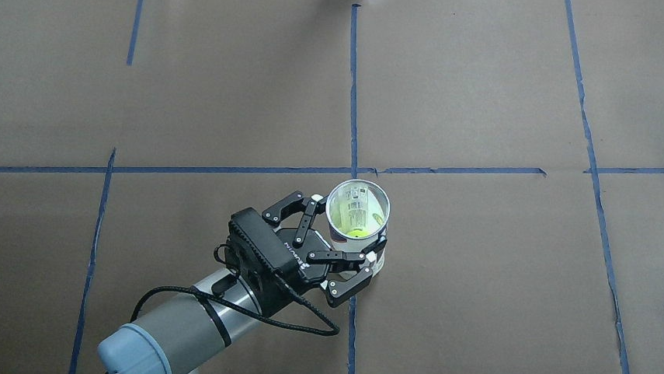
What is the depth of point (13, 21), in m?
0.989
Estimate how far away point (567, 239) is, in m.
0.858
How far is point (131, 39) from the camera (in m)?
0.984
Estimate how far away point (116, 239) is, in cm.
85.3
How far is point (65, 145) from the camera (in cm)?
90.5
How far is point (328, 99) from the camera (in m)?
0.942
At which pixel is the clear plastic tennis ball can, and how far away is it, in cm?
(353, 207), 71.7 cm
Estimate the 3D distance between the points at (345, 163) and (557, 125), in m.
0.370
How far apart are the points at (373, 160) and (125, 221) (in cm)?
40.9
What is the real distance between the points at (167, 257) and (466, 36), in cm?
65.1
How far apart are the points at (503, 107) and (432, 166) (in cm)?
17.2
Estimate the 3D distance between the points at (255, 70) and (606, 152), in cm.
62.4
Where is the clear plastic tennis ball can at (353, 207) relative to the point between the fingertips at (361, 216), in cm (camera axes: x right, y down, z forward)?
-1.1, -1.4, 3.8
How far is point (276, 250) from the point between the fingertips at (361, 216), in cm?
17.5
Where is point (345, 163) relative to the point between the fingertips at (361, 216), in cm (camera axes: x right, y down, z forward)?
-2.8, -9.5, 22.4
